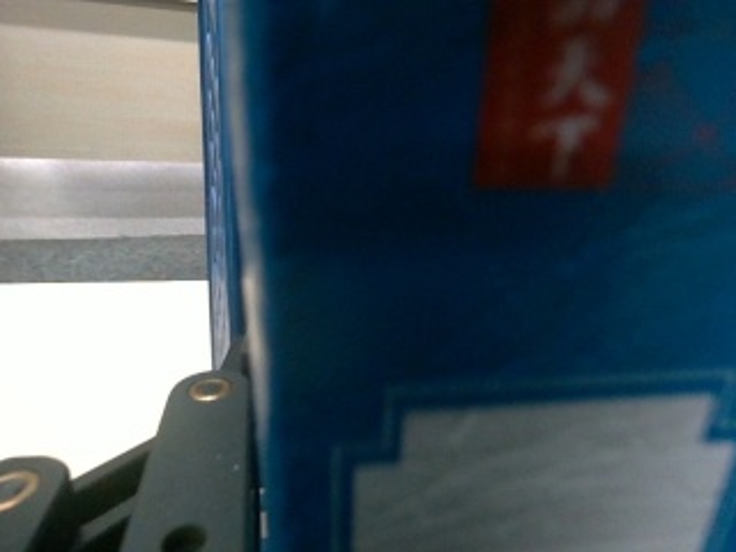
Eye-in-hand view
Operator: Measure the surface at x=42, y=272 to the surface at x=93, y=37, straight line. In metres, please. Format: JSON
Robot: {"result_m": 0.66}
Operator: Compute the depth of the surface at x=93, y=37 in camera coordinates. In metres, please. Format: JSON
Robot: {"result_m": 1.23}
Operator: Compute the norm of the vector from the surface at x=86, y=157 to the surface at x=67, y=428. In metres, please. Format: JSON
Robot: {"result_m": 1.37}
